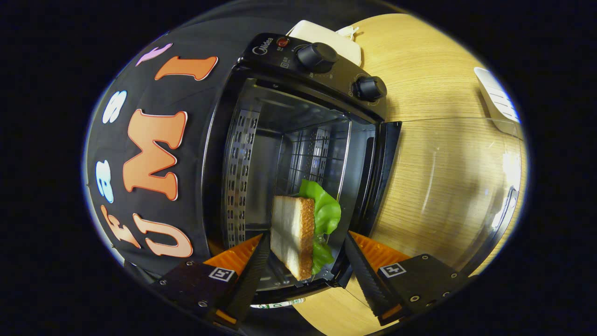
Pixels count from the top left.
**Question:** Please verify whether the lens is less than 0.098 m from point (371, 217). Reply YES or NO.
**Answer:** NO

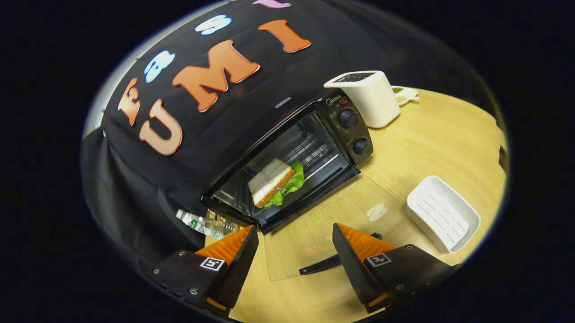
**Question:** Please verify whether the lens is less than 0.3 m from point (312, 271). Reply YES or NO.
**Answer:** YES

